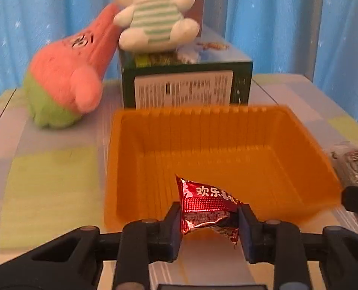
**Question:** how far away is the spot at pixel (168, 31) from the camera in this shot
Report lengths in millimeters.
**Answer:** About 377 millimeters.

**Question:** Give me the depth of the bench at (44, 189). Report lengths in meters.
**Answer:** About 0.355 meters.

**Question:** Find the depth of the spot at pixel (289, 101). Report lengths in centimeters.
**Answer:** About 56.6 centimeters.

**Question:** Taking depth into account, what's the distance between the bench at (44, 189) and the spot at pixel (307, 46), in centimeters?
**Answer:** About 67.4 centimeters.

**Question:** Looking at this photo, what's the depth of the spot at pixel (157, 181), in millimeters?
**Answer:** About 374 millimeters.

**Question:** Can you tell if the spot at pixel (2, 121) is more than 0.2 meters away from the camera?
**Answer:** Yes.

